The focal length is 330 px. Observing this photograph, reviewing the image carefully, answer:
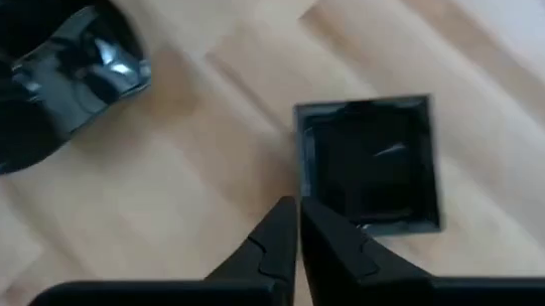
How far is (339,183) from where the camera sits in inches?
6.09

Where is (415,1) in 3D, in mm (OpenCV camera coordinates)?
(73, -77, 166)

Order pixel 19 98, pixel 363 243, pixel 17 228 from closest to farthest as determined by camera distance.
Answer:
pixel 363 243 < pixel 19 98 < pixel 17 228

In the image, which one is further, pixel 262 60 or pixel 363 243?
pixel 262 60

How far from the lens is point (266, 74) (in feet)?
0.553

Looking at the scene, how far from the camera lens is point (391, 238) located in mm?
161

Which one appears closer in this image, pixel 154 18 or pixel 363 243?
pixel 363 243

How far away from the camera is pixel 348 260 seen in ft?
0.210

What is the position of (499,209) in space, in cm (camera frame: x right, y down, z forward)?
(11.0, 2.8, 15.8)

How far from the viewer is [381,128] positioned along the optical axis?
0.154m

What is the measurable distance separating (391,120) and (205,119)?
9.2 centimetres

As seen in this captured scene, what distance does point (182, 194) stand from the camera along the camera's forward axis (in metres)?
0.168

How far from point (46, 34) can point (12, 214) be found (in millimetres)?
97

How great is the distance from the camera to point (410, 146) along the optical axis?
152mm

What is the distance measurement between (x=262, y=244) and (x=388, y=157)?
101 mm

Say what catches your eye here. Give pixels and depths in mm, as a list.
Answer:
- square mini plate (373,164): 154 mm

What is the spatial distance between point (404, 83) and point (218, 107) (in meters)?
0.095

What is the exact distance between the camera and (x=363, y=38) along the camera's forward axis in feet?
0.546
